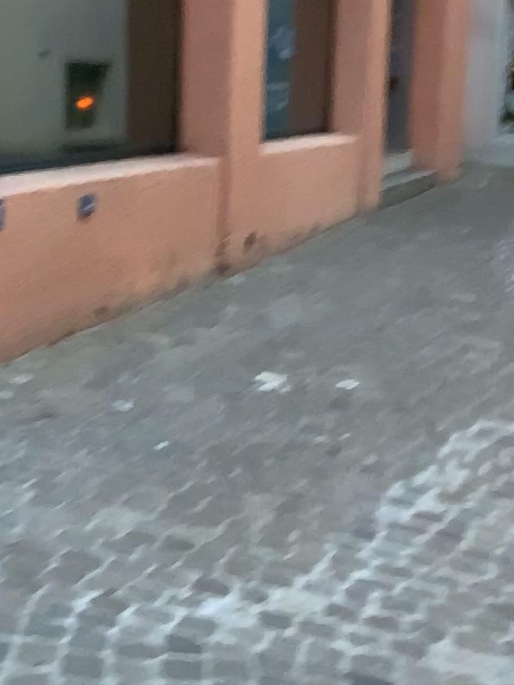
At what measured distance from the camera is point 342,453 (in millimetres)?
3942

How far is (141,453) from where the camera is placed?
3.76 meters

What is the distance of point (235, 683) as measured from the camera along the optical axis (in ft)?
8.34

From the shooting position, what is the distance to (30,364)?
4.52 meters

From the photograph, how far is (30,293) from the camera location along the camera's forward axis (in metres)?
4.69

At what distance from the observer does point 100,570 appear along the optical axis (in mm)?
2966

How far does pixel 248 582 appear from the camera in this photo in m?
3.00

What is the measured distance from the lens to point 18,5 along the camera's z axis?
14.3 feet

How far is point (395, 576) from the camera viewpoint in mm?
3128
